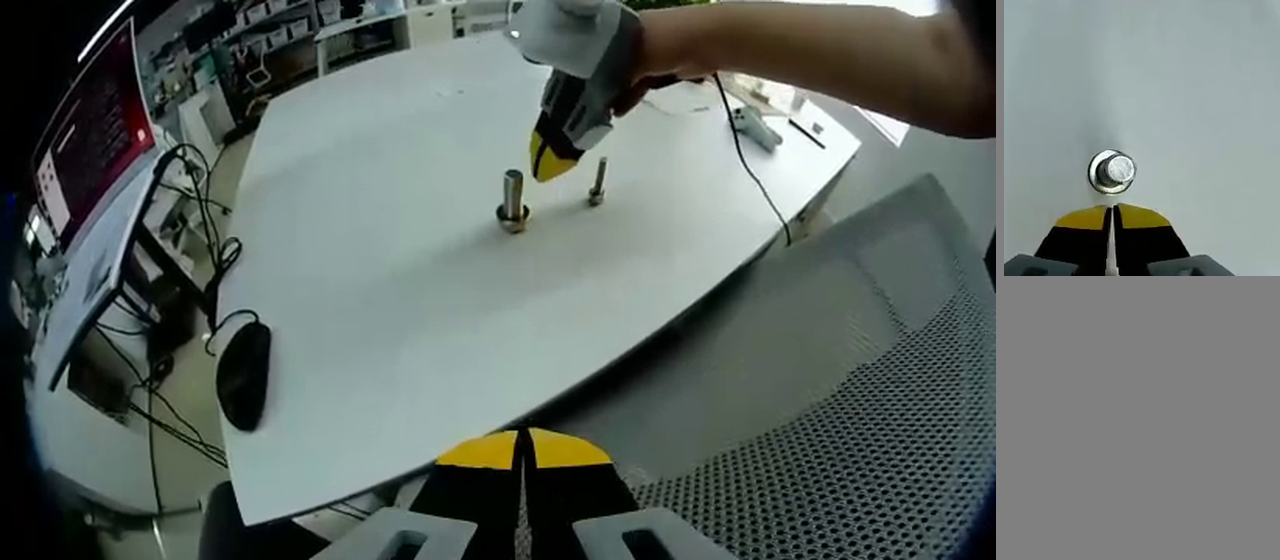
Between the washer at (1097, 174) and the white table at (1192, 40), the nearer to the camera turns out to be the washer.
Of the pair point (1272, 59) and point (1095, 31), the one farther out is point (1272, 59).
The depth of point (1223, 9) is 27.8 cm.
